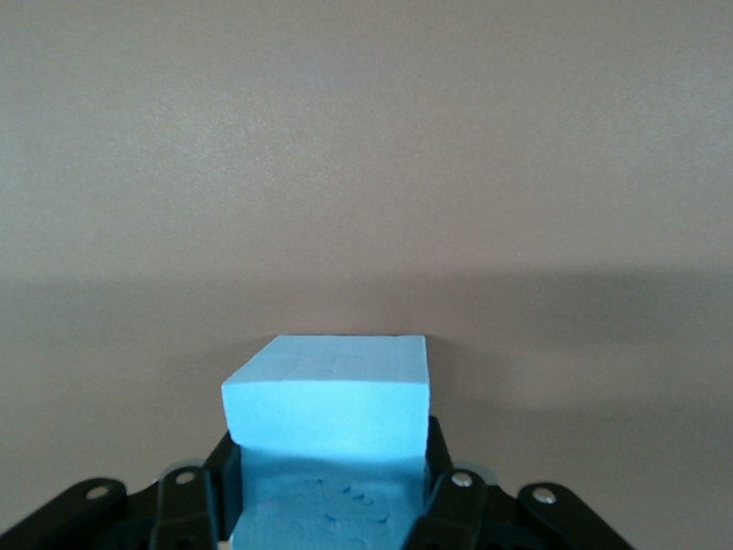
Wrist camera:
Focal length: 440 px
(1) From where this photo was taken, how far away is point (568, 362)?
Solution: 180 millimeters
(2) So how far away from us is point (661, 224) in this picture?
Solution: 169 millimeters
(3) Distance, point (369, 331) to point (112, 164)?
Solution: 131 millimeters
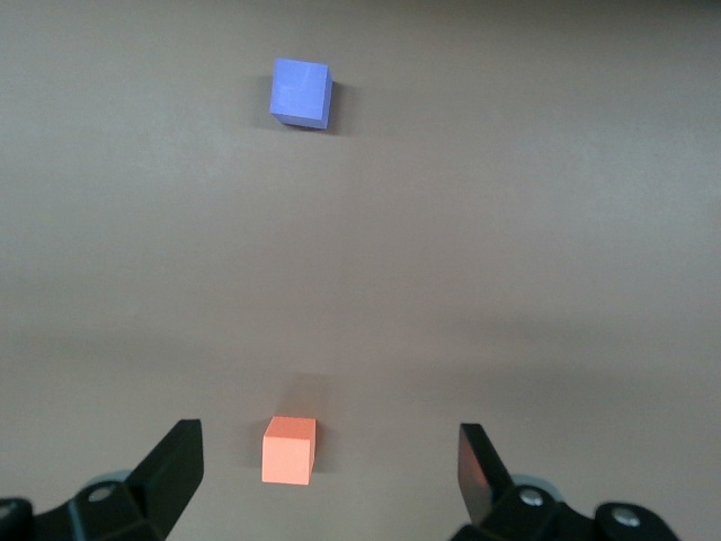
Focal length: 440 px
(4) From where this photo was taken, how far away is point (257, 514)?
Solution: 629 millimeters
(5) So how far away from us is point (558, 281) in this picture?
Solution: 575 millimeters
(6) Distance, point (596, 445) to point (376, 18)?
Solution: 641 millimeters
